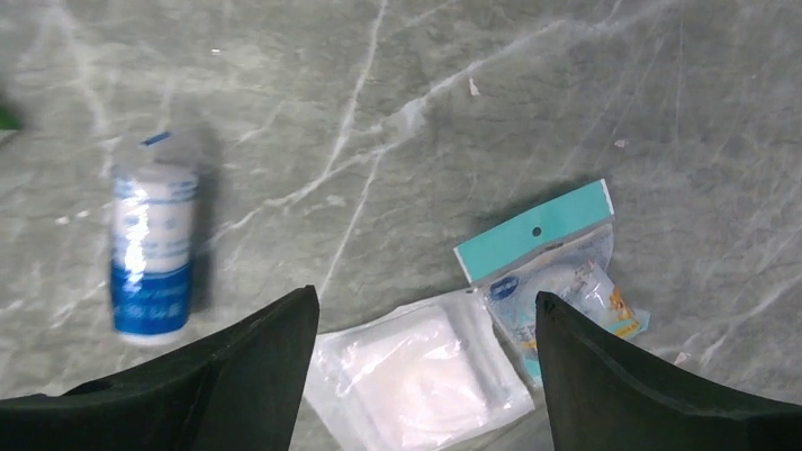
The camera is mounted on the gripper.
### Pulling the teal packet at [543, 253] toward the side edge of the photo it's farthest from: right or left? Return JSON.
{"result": "left"}

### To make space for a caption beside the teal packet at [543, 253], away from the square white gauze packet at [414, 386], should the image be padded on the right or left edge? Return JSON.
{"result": "right"}

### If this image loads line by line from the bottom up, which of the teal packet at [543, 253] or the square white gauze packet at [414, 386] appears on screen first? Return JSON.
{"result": "the square white gauze packet"}

